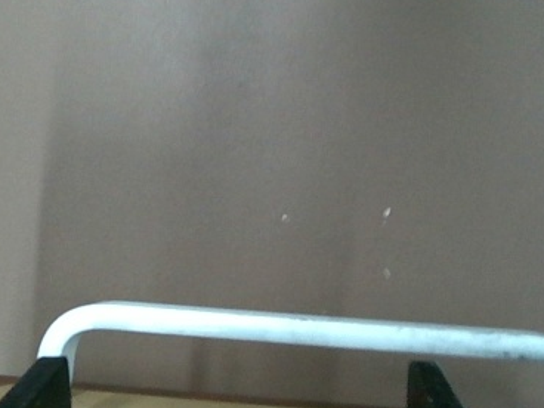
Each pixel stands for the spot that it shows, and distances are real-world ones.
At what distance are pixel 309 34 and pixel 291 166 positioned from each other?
0.07 m

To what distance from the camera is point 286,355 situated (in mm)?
320

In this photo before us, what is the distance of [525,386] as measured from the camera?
31.5 centimetres

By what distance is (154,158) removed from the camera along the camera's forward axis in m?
0.32

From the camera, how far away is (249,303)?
32.0 centimetres

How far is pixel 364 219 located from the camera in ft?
1.04

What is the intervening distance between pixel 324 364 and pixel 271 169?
11.1cm

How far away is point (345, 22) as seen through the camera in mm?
313

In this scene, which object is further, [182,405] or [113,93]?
[113,93]

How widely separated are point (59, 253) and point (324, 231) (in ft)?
0.49

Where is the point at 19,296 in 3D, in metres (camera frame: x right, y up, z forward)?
(-0.142, -0.052, 0.325)

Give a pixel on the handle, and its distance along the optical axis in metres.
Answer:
(314, 328), 0.186 metres

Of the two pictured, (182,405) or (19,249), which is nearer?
(182,405)

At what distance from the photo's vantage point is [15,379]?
239 millimetres

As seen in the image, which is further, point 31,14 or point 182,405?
point 31,14

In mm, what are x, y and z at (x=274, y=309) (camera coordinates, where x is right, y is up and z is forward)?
(1, -58, 320)

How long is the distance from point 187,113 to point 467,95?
15.6 centimetres

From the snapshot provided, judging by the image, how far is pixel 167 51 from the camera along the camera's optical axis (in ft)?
1.04
